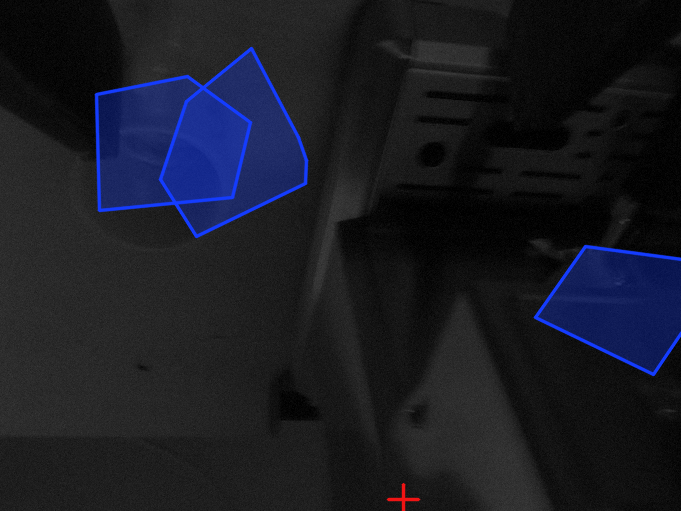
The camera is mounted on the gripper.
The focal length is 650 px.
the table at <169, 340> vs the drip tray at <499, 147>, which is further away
The table.

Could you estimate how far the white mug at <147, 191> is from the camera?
0.40 meters.

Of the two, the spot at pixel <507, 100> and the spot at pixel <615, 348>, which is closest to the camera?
The spot at pixel <615, 348>.

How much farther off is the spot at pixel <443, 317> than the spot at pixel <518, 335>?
0.16 meters.

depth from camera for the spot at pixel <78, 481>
1.08 meters.

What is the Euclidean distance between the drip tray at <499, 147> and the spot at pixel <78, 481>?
0.97 meters.

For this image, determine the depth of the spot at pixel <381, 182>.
0.41 meters.

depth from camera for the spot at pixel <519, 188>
0.43 meters.

